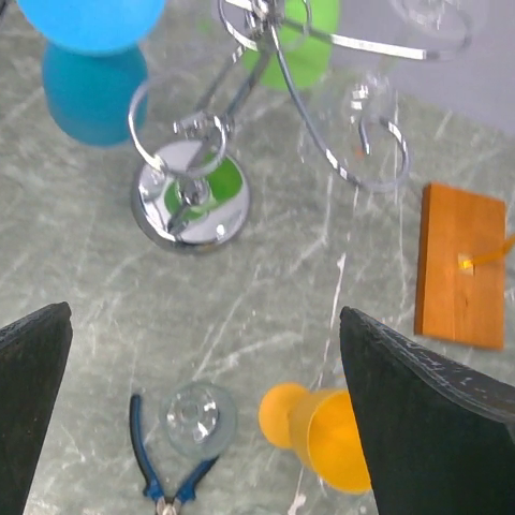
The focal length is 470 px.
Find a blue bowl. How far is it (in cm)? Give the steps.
Pixel: (96, 27)
Edge pixels: (34, 27), (152, 27)
Span in the image = 152 − 34 = 118 px
Real span ≈ 5.7 cm
Depth = focal length × real span / span in the image = 470 × 5.7 / 118 = 22.7 cm
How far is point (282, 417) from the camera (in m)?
0.544
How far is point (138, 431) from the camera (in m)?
0.497
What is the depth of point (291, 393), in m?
0.552
